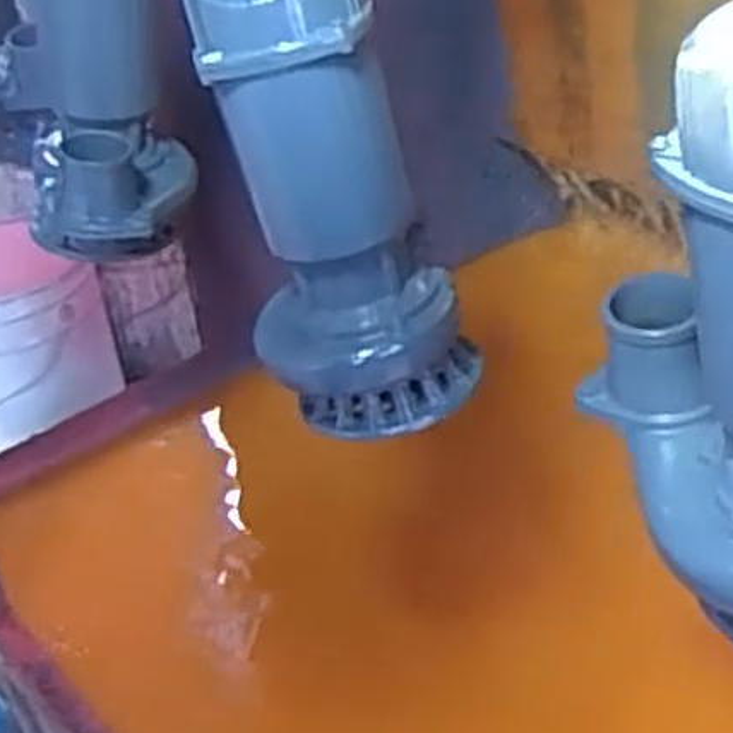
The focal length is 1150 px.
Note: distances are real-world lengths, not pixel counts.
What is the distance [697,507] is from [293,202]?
362 mm

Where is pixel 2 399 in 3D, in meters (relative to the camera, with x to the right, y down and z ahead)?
(-0.574, 0.052, 1.833)

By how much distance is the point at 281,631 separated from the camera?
1.60m

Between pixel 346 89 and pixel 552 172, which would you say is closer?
pixel 346 89

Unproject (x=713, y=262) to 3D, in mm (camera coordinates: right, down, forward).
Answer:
(180, -54, 593)

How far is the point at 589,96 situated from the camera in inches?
69.17

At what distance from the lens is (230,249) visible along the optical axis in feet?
5.26

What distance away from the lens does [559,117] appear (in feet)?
6.02

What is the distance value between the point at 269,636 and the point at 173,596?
0.16m

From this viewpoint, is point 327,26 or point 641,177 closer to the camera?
point 327,26

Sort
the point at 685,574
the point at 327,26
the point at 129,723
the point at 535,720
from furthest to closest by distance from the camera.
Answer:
the point at 129,723 → the point at 535,720 → the point at 327,26 → the point at 685,574

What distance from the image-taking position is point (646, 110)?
1682 mm

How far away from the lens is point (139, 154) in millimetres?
1243

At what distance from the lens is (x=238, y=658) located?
157.6cm

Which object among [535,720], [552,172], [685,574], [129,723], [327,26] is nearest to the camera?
[685,574]

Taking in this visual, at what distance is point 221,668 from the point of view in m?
1.57

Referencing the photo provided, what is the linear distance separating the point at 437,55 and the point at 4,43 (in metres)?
0.77

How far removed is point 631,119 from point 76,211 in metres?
0.93

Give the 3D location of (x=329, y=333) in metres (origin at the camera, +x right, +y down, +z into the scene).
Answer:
(-0.029, -0.027, 0.913)

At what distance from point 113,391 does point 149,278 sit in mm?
263

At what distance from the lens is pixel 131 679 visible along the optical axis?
1.58m

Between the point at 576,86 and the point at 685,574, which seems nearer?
the point at 685,574

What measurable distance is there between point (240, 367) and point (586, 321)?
22.02 inches
